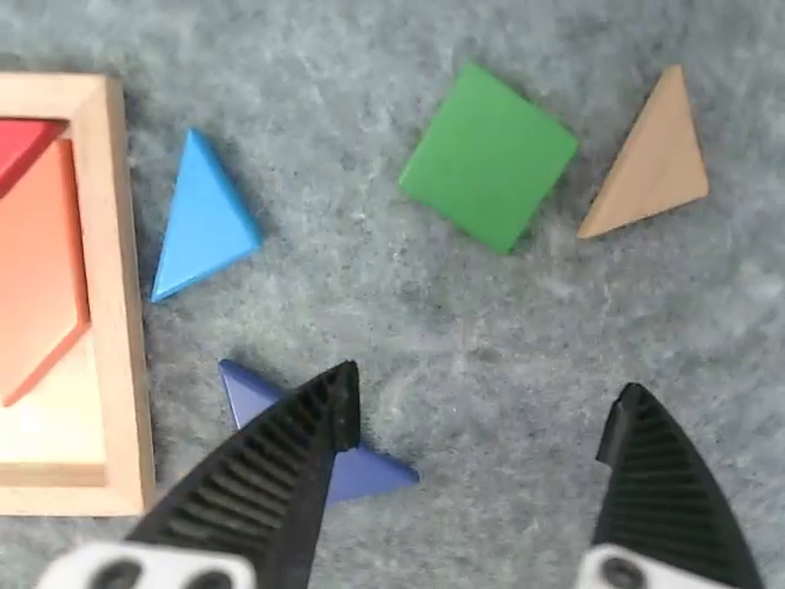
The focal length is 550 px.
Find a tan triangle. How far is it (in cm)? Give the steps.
Pixel: (650, 158)
Edge pixels: (622, 147), (707, 192)
Span in pixels = sqrt((707 - 622)^2 + (192 - 147)^2) = 96 px
Real span ≈ 2.7 cm
Depth = focal length * real span / span in pixels = 550 * 2.7 / 96 = 15.5 cm
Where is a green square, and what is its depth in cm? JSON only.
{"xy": [487, 156], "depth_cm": 14.9}
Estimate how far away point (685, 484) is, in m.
0.092
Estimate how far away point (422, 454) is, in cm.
17.6
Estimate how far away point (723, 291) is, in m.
0.168
